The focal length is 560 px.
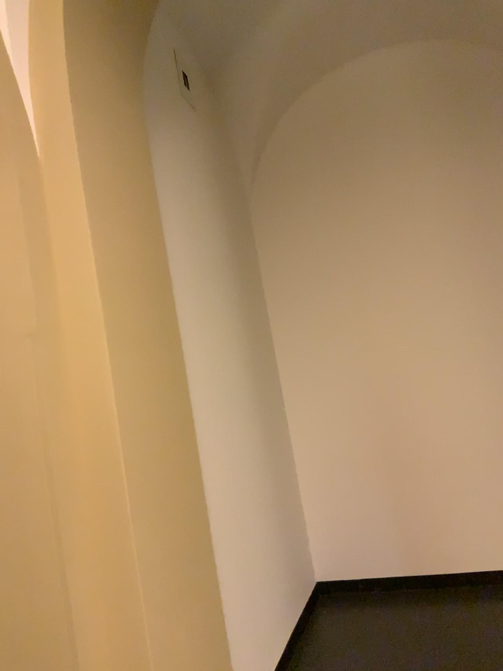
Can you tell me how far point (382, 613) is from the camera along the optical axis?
3.44m

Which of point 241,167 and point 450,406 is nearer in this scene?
point 450,406

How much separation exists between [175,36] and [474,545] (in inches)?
146

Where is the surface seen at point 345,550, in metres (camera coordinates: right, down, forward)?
(0.66, 1.55, 3.90)

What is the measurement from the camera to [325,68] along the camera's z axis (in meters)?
4.11

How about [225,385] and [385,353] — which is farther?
[385,353]

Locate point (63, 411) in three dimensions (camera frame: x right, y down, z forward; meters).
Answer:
(-0.53, 0.24, 1.59)

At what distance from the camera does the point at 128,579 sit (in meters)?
1.60

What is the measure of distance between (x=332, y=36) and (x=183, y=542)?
3.45 m

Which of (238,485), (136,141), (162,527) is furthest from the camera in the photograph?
(238,485)

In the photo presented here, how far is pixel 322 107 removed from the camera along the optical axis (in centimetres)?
414

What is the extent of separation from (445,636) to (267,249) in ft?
8.90

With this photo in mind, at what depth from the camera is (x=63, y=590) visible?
1507mm

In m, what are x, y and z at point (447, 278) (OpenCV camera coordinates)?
(1.35, -0.34, 3.82)

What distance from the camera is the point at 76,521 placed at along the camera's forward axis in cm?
156

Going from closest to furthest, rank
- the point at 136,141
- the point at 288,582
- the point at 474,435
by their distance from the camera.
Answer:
the point at 136,141 → the point at 288,582 → the point at 474,435

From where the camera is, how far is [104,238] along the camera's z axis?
1771 millimetres

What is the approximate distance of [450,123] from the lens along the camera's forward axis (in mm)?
3861

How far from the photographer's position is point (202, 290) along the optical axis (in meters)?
2.93

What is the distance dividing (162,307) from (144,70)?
100cm

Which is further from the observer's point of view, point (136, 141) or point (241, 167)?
point (241, 167)

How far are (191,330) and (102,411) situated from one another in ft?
3.45

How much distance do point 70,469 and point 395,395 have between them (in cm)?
275
